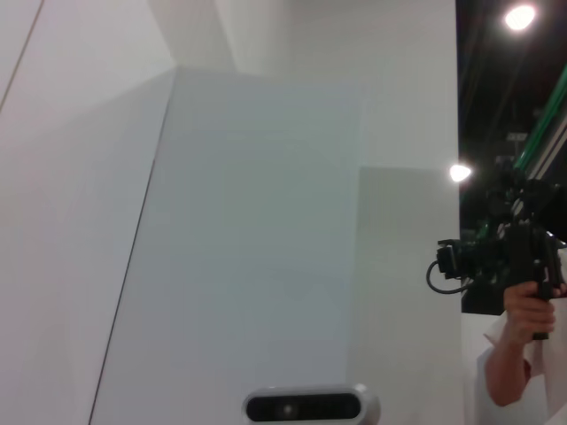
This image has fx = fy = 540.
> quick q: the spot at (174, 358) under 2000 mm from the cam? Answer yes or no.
Yes.
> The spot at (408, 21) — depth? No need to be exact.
About 2137 mm.
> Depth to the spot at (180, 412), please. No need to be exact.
About 780 mm.
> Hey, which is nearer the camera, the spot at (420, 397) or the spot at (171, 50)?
The spot at (171, 50).
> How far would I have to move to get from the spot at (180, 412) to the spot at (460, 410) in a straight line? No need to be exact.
About 1060 mm.
